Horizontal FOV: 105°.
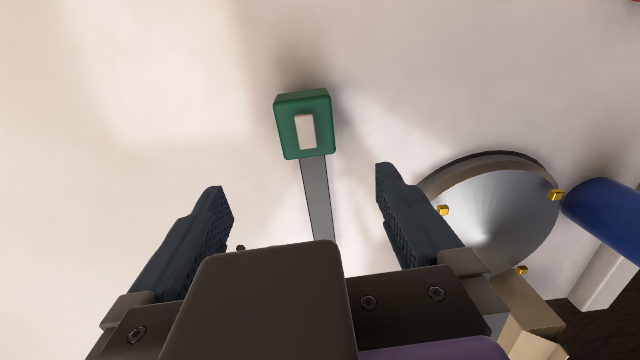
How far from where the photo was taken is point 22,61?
22.2 centimetres

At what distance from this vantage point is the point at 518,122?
0.282 m

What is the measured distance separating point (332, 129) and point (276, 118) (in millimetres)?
50

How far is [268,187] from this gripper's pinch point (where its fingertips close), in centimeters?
15.7

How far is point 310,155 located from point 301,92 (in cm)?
5.8

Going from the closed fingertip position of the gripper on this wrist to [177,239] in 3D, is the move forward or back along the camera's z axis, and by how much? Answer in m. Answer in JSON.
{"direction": "back", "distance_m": 0.047}

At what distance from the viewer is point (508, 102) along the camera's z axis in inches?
10.61

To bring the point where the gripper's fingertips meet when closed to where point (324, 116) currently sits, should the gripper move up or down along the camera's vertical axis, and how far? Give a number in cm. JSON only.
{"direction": "up", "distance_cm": 6.3}

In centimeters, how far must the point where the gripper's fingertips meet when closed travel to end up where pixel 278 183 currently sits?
15.1

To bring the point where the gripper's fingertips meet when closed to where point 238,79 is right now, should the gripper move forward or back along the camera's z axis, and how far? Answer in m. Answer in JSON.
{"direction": "forward", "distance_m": 0.083}

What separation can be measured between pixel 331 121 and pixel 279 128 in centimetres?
4.6

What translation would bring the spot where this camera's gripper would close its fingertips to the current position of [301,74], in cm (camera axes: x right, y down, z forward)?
(-0.6, -11.2, 8.5)

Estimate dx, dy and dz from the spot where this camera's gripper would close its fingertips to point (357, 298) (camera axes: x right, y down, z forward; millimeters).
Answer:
(22, 23, -92)

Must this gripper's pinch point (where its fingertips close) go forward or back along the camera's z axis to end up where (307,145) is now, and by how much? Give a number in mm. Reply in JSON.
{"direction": "forward", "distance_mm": 60}

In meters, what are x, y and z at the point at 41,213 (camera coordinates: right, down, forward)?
(-0.345, 0.041, 0.305)

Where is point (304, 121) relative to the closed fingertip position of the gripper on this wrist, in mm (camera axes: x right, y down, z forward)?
(-1, -57, 49)

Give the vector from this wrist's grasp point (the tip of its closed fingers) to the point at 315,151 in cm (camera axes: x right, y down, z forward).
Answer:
(0.8, -3.4, 7.0)

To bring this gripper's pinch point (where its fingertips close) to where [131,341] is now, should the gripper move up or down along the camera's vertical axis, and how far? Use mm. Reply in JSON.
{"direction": "down", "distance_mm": 33}

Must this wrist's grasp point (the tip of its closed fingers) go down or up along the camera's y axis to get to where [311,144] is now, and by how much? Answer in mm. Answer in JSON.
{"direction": "up", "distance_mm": 39}

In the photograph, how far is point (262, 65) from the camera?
0.236m
